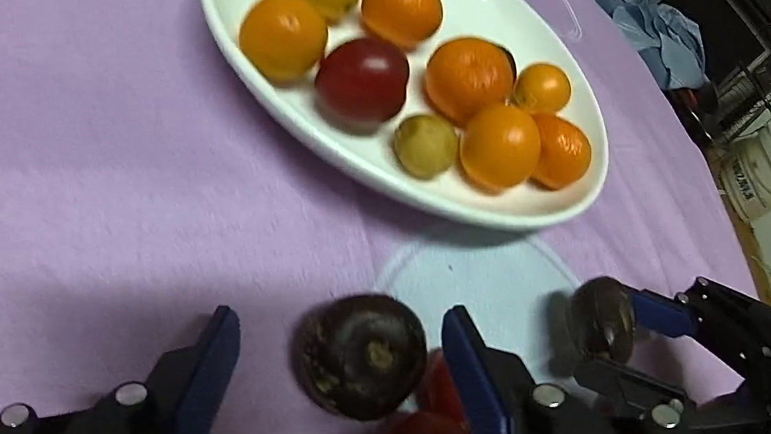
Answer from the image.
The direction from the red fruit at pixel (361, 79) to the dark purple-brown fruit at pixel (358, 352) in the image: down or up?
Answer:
down
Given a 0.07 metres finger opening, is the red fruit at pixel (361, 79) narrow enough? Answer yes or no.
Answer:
yes
